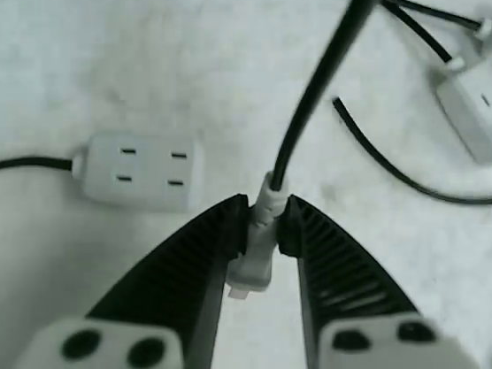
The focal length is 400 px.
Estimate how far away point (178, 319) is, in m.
0.08
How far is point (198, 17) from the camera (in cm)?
21.6
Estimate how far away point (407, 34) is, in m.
0.23
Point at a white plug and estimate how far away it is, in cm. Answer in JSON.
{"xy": [142, 172], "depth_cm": 17.1}
